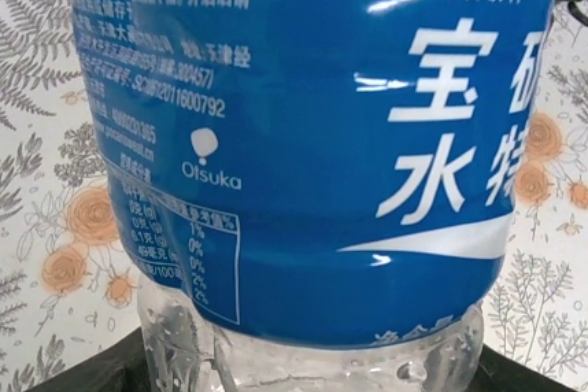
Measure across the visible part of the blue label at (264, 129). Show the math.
Actual size ≈ 5.7 cm
Endpoints: (92, 111), (520, 157)
Size in the image = √((520 − 92)² + (157 − 111)²) = 430 px
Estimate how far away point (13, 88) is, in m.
0.38
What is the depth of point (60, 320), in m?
0.34
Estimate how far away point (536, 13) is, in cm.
6.4
